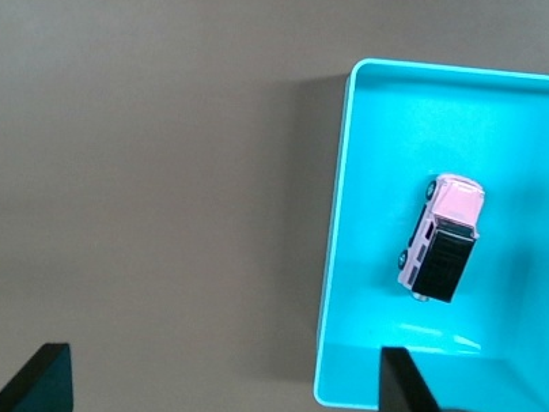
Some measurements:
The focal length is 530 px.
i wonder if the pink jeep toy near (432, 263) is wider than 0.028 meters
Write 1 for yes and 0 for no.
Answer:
1
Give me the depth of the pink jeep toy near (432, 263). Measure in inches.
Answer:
Approximately 20.3 inches.
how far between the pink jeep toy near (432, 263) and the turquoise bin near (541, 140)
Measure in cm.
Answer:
roughly 17.5 centimeters
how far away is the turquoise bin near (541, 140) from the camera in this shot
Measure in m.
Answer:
Somewhere near 0.544 meters.
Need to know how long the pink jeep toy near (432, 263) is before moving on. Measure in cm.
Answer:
12.9 centimeters or so.
